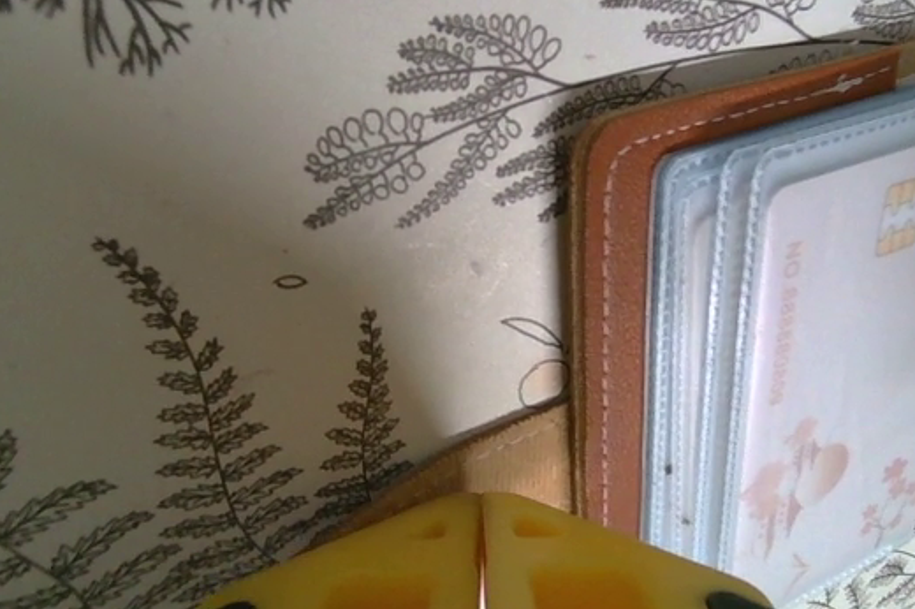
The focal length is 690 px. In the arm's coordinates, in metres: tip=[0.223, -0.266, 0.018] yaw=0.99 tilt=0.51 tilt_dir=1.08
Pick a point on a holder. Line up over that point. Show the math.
Holder: pixel (611, 307)
Where the gripper would land: (462, 498)
Error right in the picture ≈ 0.018 m
Error up in the picture ≈ 0.029 m
Picture right, in the arm's axes = (cos(yaw), sin(yaw)) = (cos(0.99), sin(0.99)) = (0.549, 0.836)
Picture up, in the arm's axes = (-sin(yaw), cos(yaw)) = (-0.836, 0.549)
Move = error right × picture right + error up × picture up = 0.018 × (0.549, 0.836) + 0.029 × (-0.836, 0.549) = (-0.014, 0.031) m
Target = tip + move = (0.223, -0.266) + (-0.014, 0.031) = (0.209, -0.235) m
Distance to move = √((-0.014)² + 0.031²) = 0.034 m
Lined up before moving (within 0.02 m)? 0.034 ≥ 0.02, so no
